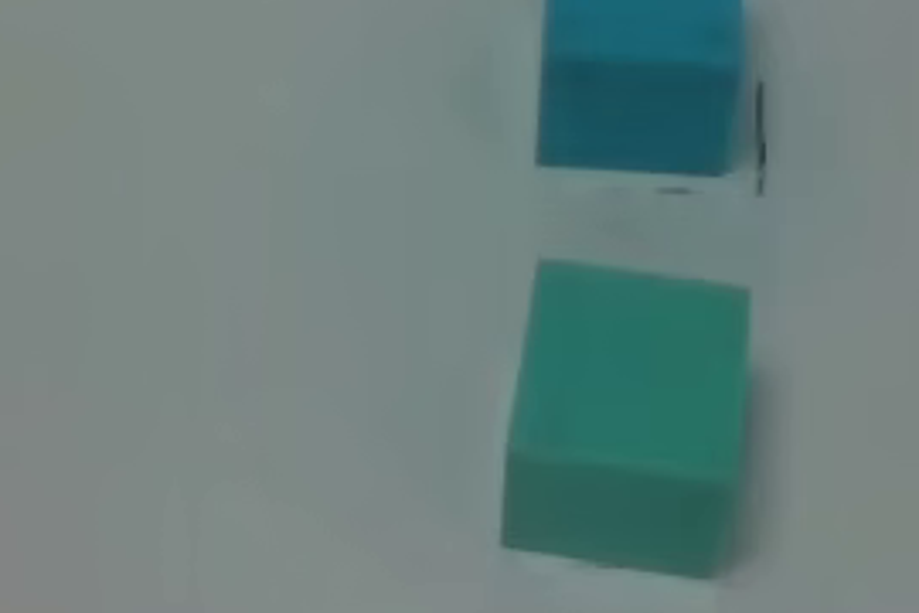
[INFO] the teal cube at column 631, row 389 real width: 1.6 in
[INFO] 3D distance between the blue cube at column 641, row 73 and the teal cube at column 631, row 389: 3.0 in
